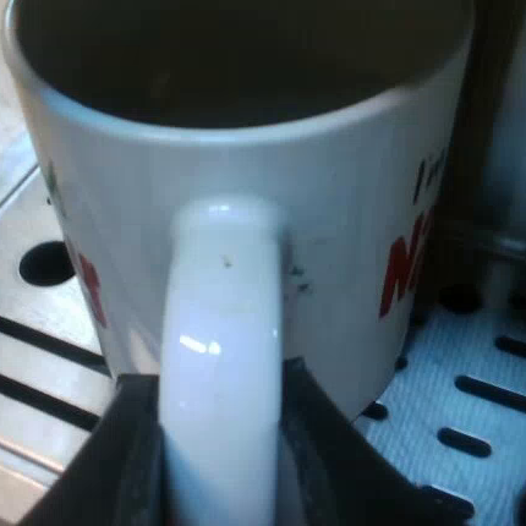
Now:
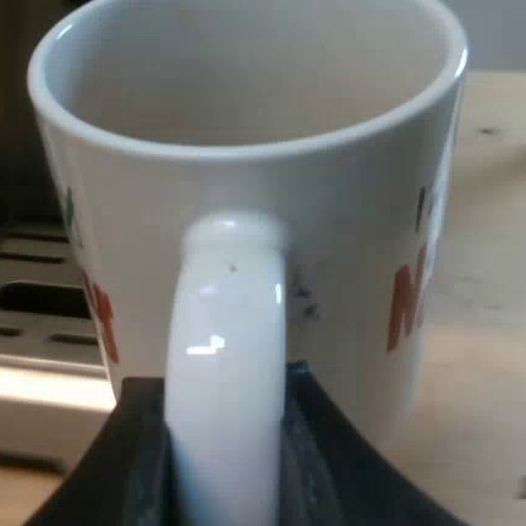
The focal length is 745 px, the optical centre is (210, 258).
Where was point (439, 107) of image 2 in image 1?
moved
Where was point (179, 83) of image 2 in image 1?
out of view
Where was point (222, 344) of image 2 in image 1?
moved
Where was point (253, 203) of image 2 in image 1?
moved
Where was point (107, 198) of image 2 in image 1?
moved
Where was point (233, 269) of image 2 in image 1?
moved
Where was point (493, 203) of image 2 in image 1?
out of view
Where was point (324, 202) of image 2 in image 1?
moved
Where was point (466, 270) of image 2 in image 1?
out of view
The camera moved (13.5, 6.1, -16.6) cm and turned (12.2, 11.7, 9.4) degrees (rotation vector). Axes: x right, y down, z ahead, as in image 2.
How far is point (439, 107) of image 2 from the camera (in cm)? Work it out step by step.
Match in image 1: it moved, so can't triangulate
Depth ≈ 13.3 cm
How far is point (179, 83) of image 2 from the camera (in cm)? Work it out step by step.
Match in image 1: out of view, so can't triangulate
Depth ≈ 18.0 cm
